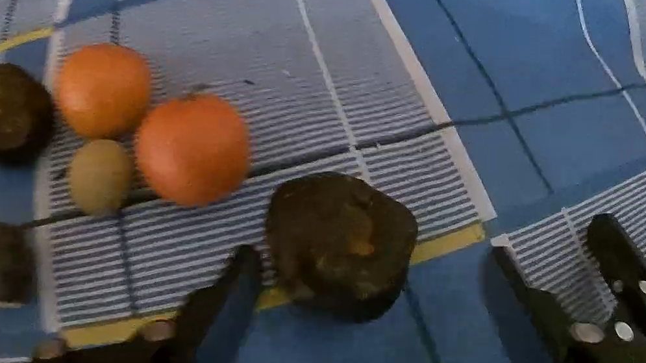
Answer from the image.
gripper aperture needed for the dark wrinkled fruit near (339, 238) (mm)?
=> roughly 44 millimeters
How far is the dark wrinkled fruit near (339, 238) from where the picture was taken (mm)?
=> roughly 112 millimeters
